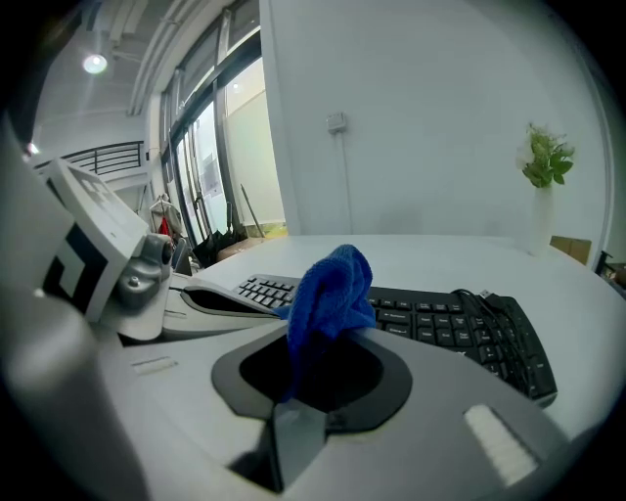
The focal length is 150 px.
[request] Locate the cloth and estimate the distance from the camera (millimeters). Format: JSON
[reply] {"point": [328, 289], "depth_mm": 78}
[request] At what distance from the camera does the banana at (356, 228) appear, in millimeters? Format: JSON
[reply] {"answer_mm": null}
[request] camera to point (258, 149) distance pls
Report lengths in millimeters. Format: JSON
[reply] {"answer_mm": 1152}
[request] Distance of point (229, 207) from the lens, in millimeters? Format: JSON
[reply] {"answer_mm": 932}
